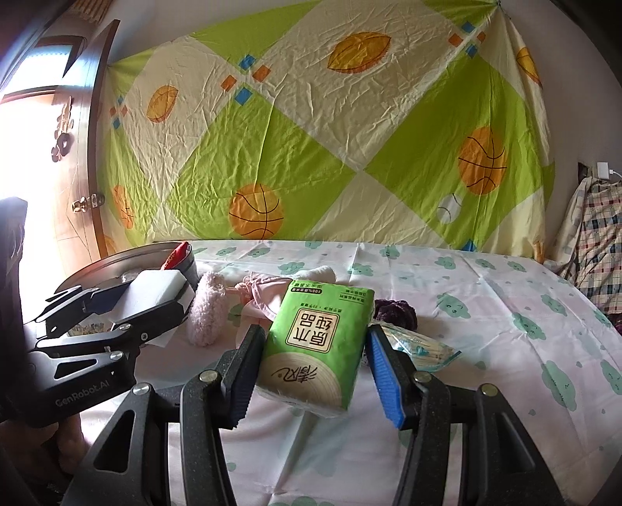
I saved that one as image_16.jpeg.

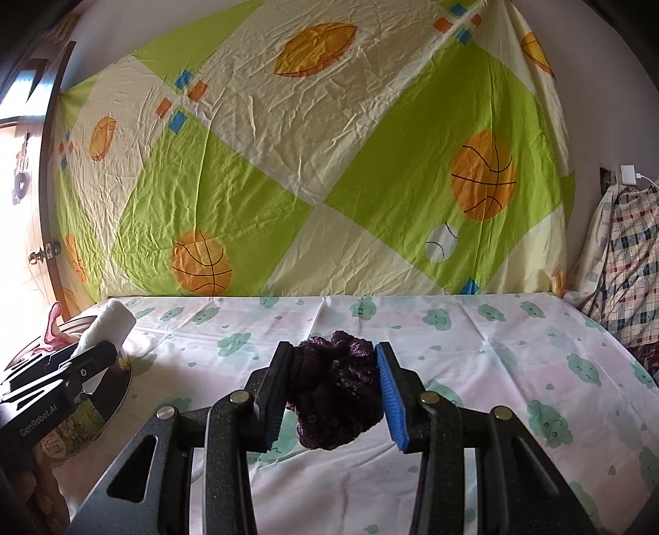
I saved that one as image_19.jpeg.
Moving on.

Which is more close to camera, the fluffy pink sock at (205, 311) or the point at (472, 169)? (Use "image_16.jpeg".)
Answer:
the fluffy pink sock at (205, 311)
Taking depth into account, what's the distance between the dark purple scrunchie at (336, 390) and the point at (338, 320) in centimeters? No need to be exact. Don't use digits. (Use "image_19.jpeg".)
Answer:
twenty-eight centimetres
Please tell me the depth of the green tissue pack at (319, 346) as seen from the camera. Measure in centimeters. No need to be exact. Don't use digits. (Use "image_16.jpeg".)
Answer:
ten centimetres
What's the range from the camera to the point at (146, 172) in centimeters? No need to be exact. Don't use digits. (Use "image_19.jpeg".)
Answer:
thirty-eight centimetres
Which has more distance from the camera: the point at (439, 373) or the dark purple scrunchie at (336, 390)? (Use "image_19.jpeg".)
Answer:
the point at (439, 373)
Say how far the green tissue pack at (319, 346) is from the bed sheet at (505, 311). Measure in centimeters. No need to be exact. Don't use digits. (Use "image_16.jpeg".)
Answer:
twenty-nine centimetres
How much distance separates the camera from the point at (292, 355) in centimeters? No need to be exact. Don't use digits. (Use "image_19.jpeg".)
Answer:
eleven centimetres
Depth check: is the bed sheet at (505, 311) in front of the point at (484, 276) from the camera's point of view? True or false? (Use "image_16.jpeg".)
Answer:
true
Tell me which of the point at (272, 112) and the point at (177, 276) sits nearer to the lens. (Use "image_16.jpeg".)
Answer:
the point at (177, 276)
